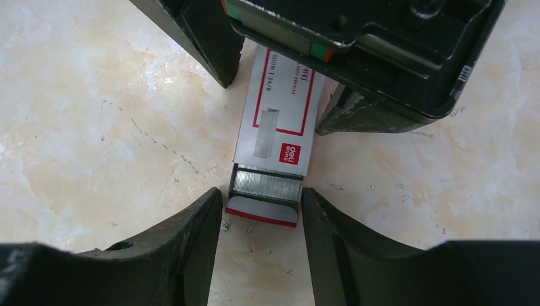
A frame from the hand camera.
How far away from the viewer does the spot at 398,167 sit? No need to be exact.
About 154 millimetres

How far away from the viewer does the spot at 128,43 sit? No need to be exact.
About 158 millimetres

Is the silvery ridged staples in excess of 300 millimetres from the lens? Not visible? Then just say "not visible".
No

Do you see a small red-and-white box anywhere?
Yes

